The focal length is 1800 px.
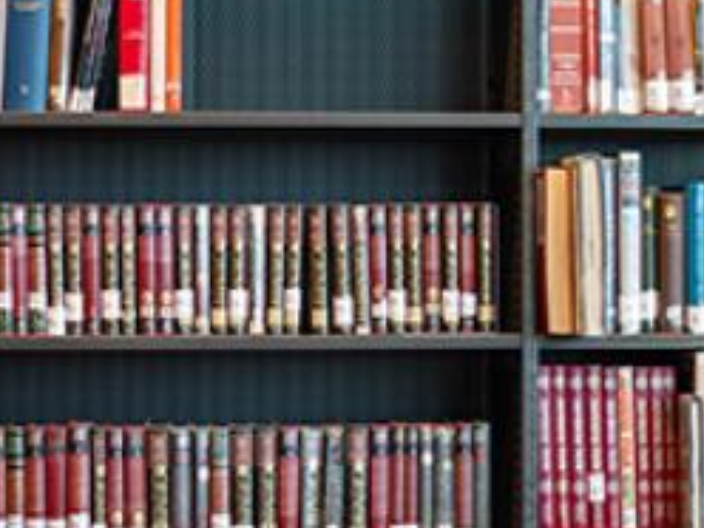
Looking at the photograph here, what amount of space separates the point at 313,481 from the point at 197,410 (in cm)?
34

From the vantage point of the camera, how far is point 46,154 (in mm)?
3301

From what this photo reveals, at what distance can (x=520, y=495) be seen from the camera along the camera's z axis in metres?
3.08

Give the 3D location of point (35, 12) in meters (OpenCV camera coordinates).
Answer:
(-0.54, -0.43, 3.08)

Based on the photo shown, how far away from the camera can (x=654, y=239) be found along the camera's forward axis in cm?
311

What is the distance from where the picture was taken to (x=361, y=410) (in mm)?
3346

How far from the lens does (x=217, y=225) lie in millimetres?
3077

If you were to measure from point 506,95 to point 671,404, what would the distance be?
612 mm

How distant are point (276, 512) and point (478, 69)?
915mm

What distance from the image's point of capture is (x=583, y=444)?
3.10m

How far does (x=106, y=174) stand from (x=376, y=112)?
508 millimetres

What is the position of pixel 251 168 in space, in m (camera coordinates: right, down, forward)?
(-0.19, -0.18, 3.33)

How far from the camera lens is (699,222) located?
3096 millimetres

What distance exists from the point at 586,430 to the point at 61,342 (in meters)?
0.91

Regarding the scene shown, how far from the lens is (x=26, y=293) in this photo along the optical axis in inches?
120

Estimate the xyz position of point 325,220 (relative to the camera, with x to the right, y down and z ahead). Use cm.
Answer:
(-5, -8, 309)

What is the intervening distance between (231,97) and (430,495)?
0.82 meters

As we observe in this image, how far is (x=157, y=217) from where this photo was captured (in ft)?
10.1
